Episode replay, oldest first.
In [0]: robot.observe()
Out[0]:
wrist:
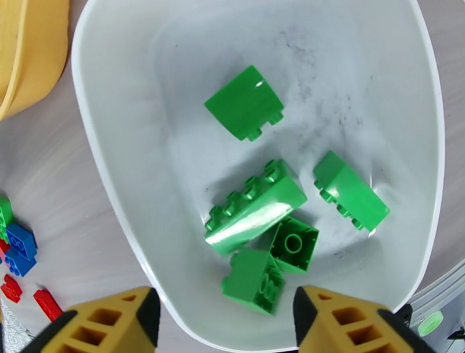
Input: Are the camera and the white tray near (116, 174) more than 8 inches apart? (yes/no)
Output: no
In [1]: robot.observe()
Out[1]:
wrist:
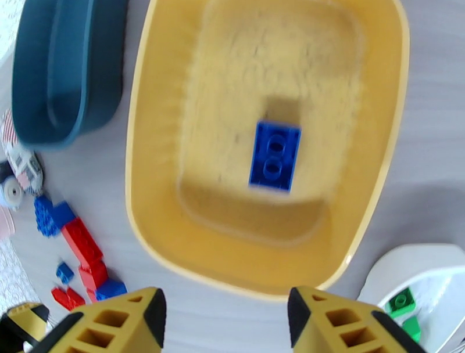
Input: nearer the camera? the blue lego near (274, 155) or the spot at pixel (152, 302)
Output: spot at pixel (152, 302)
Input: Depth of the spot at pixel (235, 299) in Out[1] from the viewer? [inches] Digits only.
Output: 10.0
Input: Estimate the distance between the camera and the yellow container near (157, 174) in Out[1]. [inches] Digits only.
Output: 7.8
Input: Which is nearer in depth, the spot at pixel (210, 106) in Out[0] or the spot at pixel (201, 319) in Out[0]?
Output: spot at pixel (210, 106) in Out[0]
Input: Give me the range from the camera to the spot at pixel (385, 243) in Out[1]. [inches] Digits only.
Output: 7.6
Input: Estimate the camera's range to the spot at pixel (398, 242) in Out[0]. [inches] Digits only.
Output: 5.4
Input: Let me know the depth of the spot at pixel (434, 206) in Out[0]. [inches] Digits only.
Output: 3.5
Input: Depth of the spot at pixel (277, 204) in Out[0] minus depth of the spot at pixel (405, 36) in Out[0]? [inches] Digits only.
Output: 2.2
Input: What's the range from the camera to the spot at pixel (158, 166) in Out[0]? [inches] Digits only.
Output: 5.8
